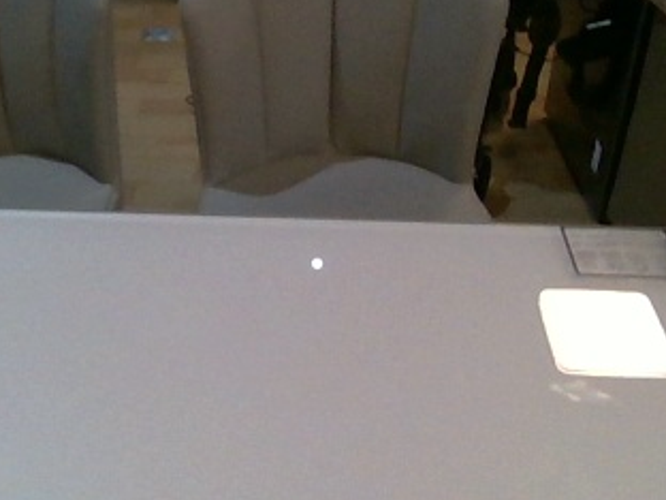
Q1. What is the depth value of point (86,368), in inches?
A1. about 24.6 in

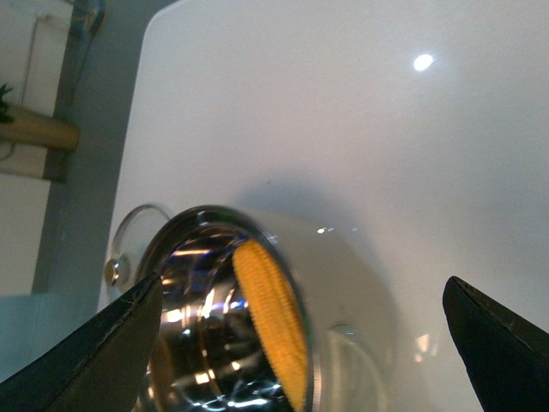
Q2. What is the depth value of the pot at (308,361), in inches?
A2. about 8.9 in

